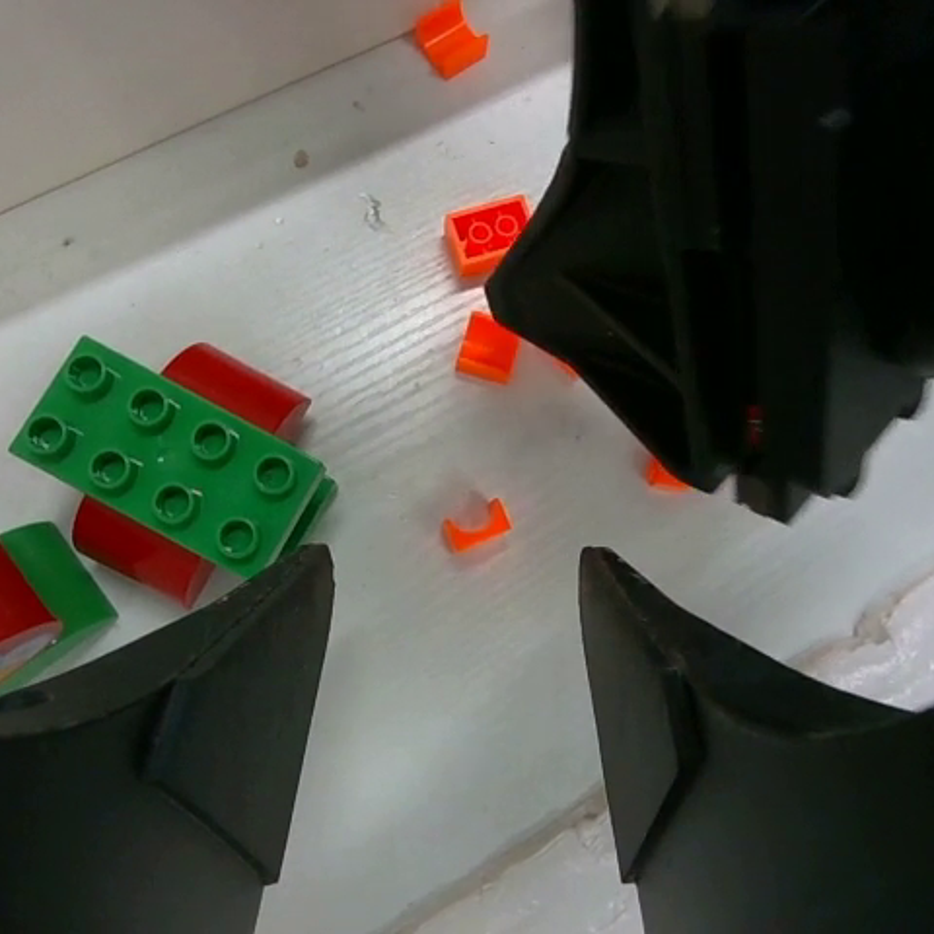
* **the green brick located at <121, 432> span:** 63 mm
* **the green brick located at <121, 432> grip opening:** 31 mm
